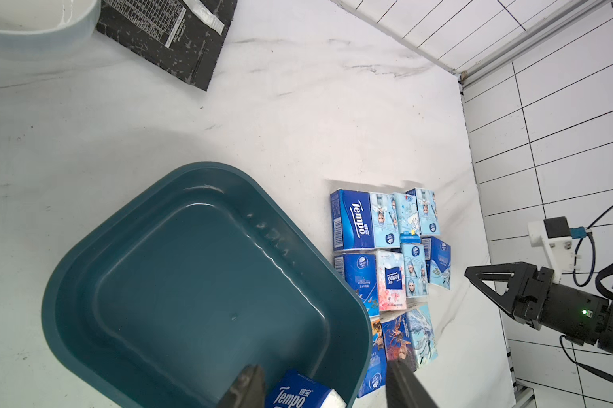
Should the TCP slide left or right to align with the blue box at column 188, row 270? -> Left.
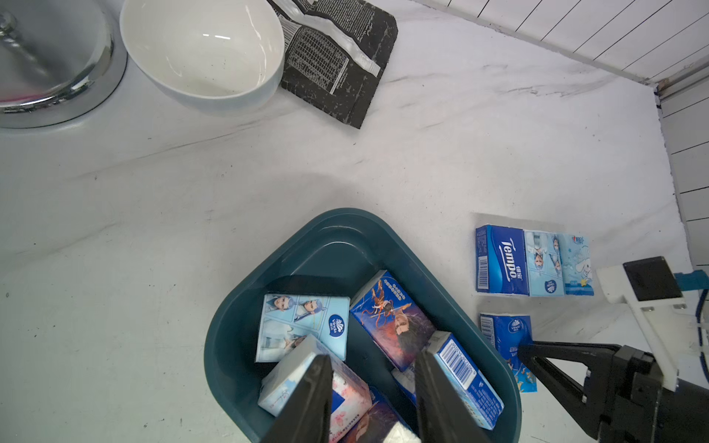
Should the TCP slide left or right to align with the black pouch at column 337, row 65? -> Left.
